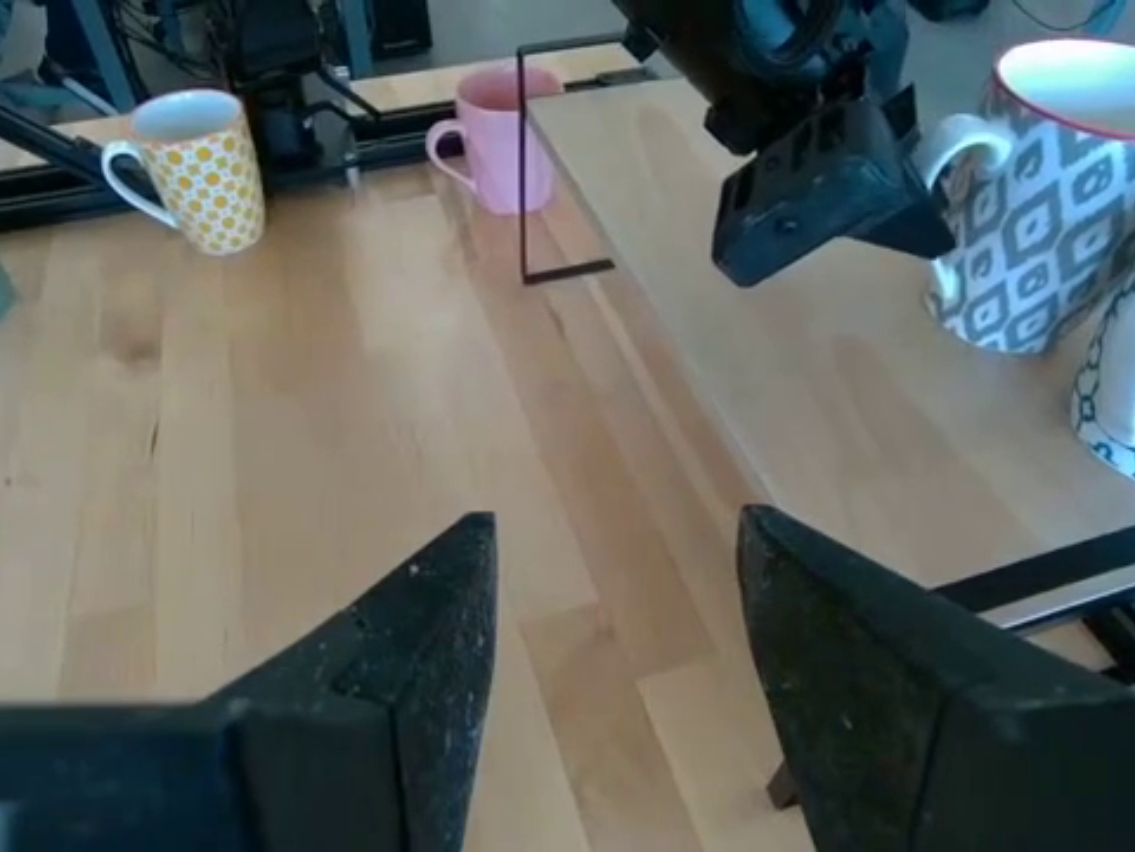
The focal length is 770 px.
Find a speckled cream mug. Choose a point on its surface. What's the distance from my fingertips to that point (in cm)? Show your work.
Where the fingertips would meet: at (612, 557), depth ≈ 10.9 cm
Speckled cream mug: at (190, 143), depth ≈ 56.4 cm
Forward = object depth - fingertip depth = 56.4 - 10.9 = 45.5 cm
Right of the fingertips ≈ -26.6 cm
Down from the fingertips ≈ -22.7 cm
Total distance = √(forward² + right² + down²) = √(45.5² + (-26.6)² + (-22.7)²) = 57.4 cm
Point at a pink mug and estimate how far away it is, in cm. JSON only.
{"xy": [483, 121], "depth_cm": 60.5}
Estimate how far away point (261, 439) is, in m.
0.503
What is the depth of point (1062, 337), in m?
0.331
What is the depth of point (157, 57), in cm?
211.6
